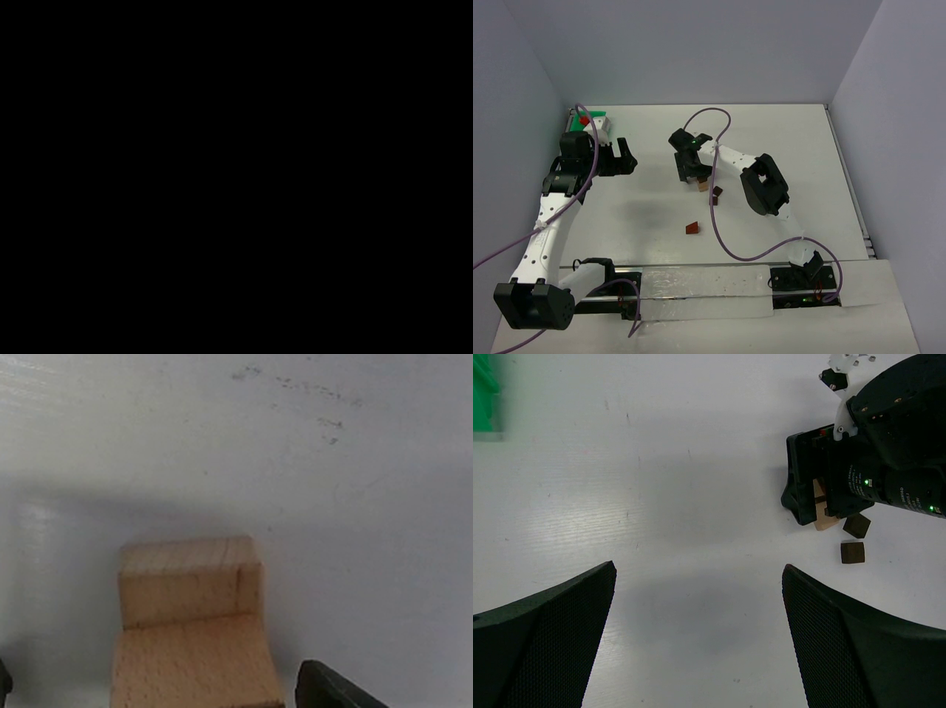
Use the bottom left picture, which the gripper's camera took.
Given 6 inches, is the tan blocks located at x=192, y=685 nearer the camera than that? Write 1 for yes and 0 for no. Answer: 1
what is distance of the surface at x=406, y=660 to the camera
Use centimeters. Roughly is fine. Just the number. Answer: 16
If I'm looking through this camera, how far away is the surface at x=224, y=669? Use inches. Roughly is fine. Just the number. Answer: 4
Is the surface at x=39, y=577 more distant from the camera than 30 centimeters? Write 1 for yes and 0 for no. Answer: 0
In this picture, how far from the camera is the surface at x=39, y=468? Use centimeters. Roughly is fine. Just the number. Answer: 13
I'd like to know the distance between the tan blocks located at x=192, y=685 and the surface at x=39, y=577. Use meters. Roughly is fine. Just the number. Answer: 0.05
